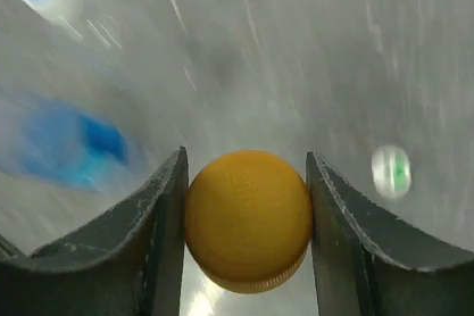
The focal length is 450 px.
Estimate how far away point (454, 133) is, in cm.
38.7
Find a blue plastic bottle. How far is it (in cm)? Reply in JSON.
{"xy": [34, 144], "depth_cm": 32.9}
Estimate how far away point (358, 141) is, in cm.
40.8
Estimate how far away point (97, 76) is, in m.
0.516
